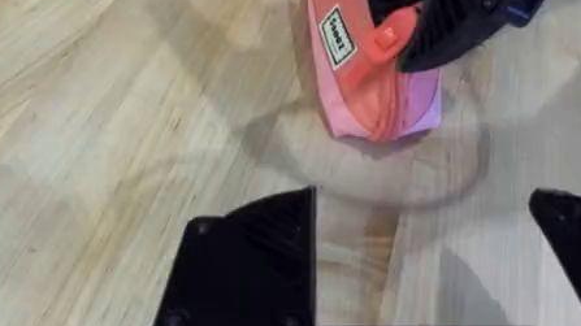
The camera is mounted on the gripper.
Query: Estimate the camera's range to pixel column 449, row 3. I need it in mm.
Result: Roughly 205 mm
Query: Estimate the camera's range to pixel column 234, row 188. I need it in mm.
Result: Roughly 278 mm
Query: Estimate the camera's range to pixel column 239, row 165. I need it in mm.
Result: Roughly 285 mm
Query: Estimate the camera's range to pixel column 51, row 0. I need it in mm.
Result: Roughly 327 mm
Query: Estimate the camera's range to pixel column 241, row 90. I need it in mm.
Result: Roughly 313 mm
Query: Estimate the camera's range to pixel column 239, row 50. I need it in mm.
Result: Roughly 330 mm
